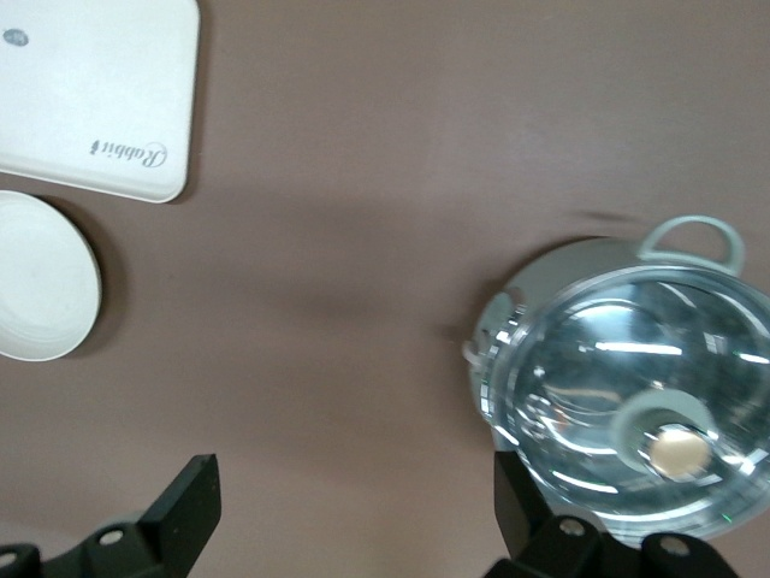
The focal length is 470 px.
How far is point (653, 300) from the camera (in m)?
0.417
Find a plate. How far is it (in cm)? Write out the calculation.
Pixel: (49, 271)
Edges: (50, 207), (50, 359)
Apparent size = 359 - 207 = 152 px
True size ≈ 17.8 cm
Depth = focal length · true size / apparent size = 470 · 17.8 / 152 = 55.0 cm
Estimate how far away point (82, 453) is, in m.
0.603
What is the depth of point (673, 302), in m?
0.407
